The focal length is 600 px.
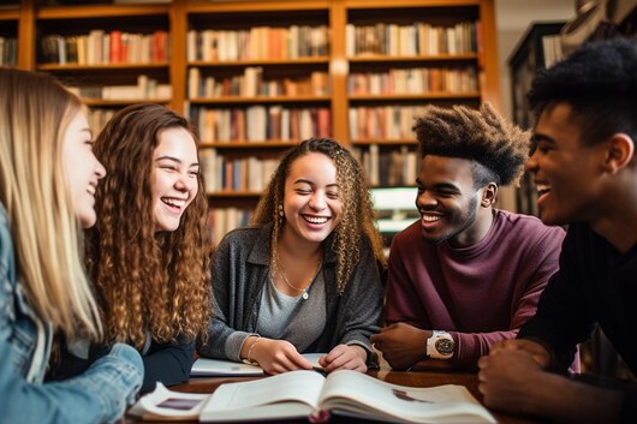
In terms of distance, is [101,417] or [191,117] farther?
[191,117]

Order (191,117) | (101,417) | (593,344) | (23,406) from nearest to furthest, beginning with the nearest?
(23,406), (101,417), (593,344), (191,117)

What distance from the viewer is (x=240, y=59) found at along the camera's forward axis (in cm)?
419

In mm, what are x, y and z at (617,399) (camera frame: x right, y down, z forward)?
(417, 262, 836)

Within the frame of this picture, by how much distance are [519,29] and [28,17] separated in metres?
4.32

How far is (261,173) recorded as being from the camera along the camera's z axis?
166 inches

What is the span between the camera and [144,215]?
1459mm

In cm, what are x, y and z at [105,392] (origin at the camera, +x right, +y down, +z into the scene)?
(-31, 27, 87)

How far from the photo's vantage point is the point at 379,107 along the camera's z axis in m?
4.23

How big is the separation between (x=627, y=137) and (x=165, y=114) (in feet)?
3.56

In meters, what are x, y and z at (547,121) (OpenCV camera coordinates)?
(0.44, -0.17, 1.15)

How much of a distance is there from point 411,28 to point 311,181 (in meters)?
2.72

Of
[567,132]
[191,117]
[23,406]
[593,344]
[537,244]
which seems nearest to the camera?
[23,406]

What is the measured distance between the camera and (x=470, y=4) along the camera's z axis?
4.09 metres

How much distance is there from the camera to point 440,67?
4.27 m

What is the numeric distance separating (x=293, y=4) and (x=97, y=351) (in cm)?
338

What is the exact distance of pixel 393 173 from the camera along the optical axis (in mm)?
4198

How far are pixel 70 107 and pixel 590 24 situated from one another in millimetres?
4090

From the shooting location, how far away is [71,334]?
97 cm

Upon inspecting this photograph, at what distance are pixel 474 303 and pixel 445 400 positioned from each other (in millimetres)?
704

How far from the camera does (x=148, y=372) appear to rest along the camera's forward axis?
1.21 meters

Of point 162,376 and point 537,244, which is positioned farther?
point 537,244

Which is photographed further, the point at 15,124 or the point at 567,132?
the point at 567,132
